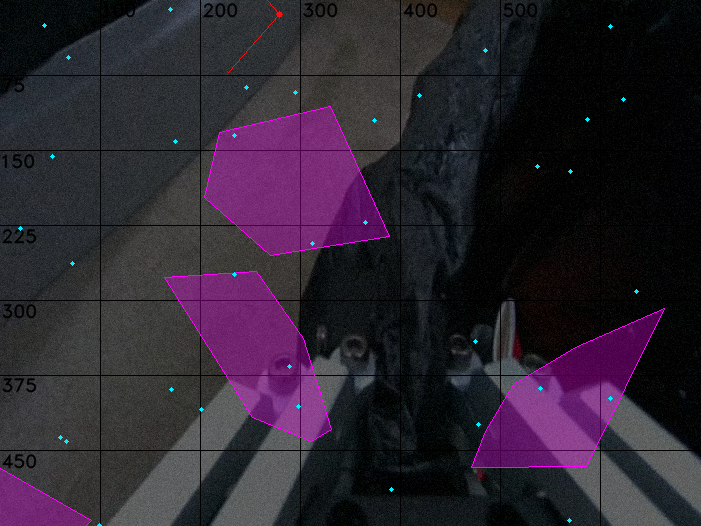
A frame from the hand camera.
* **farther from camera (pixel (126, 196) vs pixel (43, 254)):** pixel (126, 196)
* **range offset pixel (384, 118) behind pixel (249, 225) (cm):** 15.8
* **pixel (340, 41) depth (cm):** 80.1
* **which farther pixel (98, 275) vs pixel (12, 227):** pixel (98, 275)
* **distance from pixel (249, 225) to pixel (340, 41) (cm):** 43.7
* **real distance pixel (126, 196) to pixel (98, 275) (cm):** 9.0
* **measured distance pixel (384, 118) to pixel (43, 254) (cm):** 56.0
